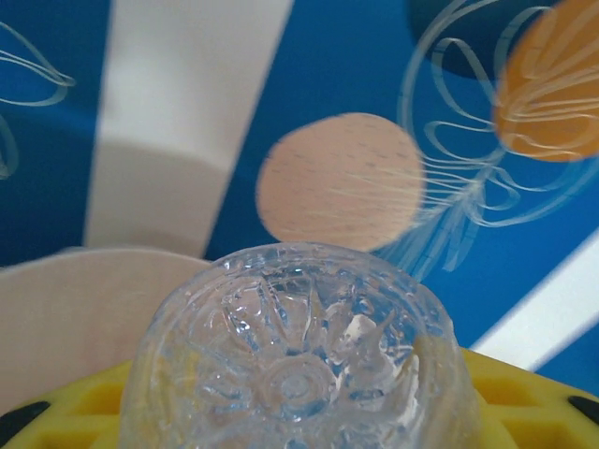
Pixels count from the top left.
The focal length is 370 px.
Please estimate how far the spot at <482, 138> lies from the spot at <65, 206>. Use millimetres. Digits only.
418
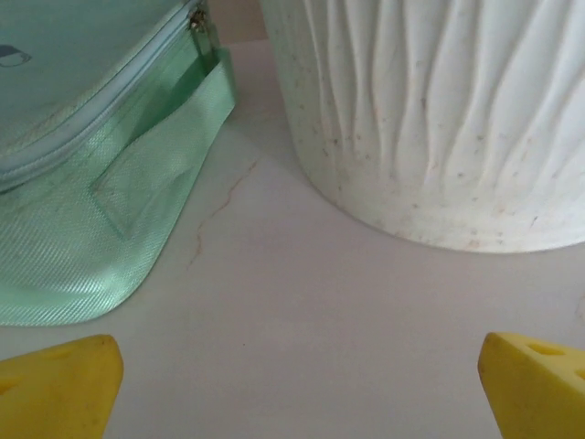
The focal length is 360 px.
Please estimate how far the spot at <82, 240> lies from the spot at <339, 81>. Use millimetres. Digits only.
125
